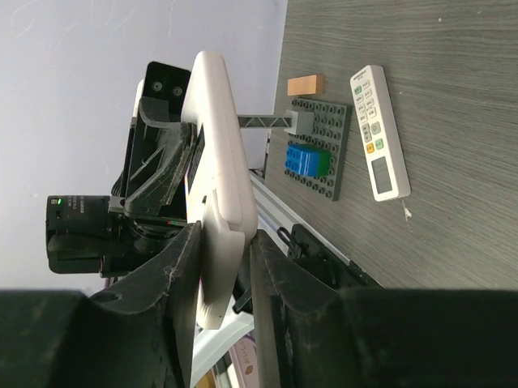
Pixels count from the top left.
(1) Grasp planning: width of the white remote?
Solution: 3.7 cm
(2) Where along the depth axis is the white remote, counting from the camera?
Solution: 38.4 cm
